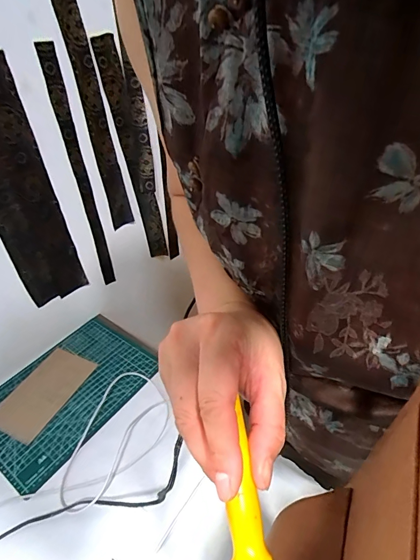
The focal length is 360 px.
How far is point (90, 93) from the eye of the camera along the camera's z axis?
0.629 m

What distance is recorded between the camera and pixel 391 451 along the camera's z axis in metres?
0.181

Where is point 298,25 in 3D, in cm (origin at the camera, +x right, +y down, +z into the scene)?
(3.8, -10.8, 15.7)

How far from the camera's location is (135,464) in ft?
1.824

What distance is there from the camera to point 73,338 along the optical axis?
0.766 m

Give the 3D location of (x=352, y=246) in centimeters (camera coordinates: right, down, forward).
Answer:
(7.1, -1.6, 17.9)

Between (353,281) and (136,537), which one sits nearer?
(353,281)

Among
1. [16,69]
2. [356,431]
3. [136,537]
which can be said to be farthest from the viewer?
[16,69]

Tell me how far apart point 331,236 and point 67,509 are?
53.3 centimetres

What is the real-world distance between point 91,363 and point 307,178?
633mm

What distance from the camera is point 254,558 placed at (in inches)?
6.67

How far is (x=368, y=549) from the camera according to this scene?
6.84 inches

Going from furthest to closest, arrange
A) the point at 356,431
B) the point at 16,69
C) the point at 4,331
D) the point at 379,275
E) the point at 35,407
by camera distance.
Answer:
the point at 4,331 → the point at 35,407 → the point at 16,69 → the point at 356,431 → the point at 379,275

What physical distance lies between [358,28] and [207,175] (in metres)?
0.110

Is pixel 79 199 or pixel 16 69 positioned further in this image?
pixel 79 199

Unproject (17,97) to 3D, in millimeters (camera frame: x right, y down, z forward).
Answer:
(-286, -272, 549)

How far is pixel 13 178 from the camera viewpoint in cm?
58.1

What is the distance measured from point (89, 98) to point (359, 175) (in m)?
0.603

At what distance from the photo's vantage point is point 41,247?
26.20 inches

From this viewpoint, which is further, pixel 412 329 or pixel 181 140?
pixel 181 140

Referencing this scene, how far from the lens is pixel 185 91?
0.225 meters

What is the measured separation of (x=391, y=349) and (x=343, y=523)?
4.80 inches

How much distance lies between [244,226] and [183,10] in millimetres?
123
